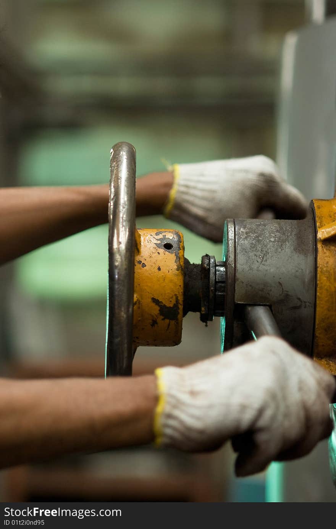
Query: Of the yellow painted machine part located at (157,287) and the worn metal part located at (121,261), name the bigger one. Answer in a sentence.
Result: Going by longest dimension, the larger of the yellow painted machine part located at (157,287) and the worn metal part located at (121,261) is the worn metal part.
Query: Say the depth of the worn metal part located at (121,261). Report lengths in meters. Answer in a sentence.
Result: From the lens, the worn metal part located at (121,261) is about 0.603 meters away.
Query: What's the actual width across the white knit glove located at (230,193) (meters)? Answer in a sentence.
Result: A gripper closing on the white knit glove located at (230,193) needs an opening of about 0.094 meters.
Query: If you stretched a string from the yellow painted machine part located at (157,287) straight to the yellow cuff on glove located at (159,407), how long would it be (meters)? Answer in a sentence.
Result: A straight line from the yellow painted machine part located at (157,287) to the yellow cuff on glove located at (159,407) would be 0.131 meters long.
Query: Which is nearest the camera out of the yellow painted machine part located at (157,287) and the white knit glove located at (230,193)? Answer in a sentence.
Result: Of the yellow painted machine part located at (157,287) and the white knit glove located at (230,193), the lower depth value goes to the yellow painted machine part.
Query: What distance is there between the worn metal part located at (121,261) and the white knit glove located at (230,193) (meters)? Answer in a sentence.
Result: The direct distance between the worn metal part located at (121,261) and the white knit glove located at (230,193) works out to 0.286 meters.
